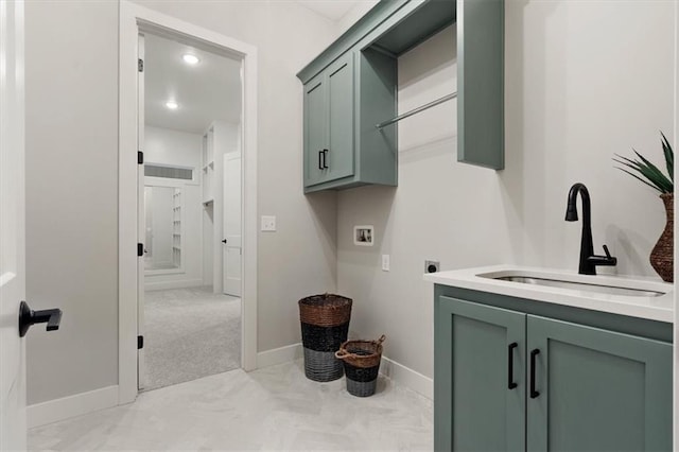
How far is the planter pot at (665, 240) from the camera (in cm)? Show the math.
Edges: (664, 193), (664, 282)
Physical size ~ 29.2 cm
Size in pixels = 282 - 193 = 89 px
Focal length ~ 330 px
Distance from the camera = focal length * physical size / size in pixels = 330 * 29.2 / 89 = 108.3 cm
